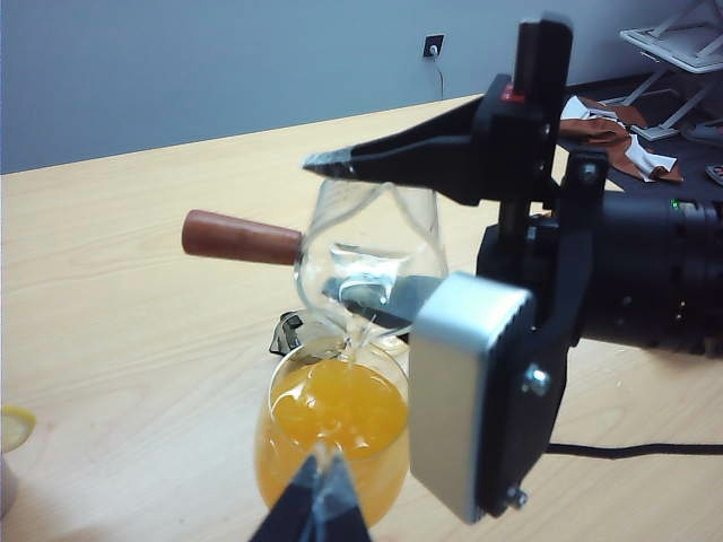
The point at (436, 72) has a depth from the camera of 241.1 cm.
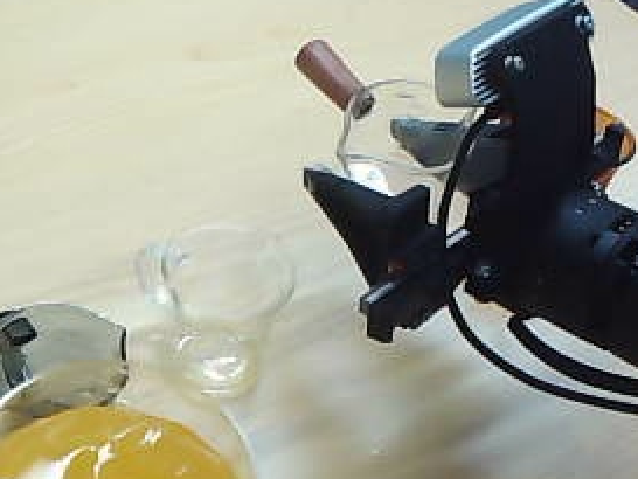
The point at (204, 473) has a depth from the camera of 24.1 cm.
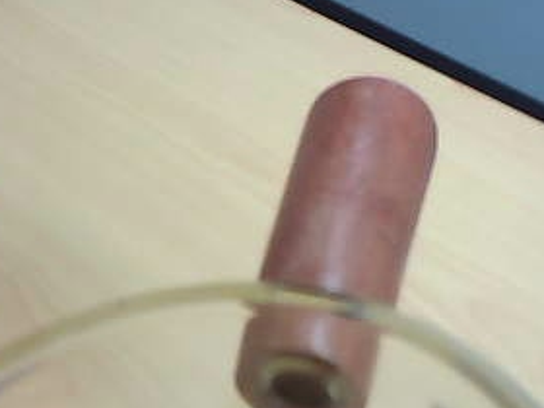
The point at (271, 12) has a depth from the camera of 73.3 cm.
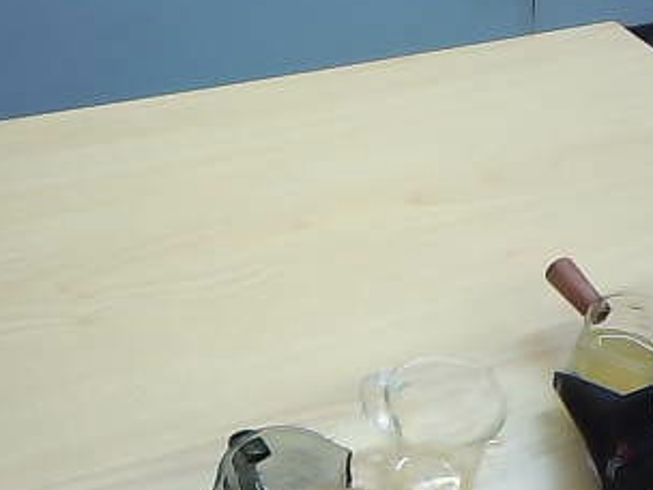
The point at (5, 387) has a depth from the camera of 53.1 cm.
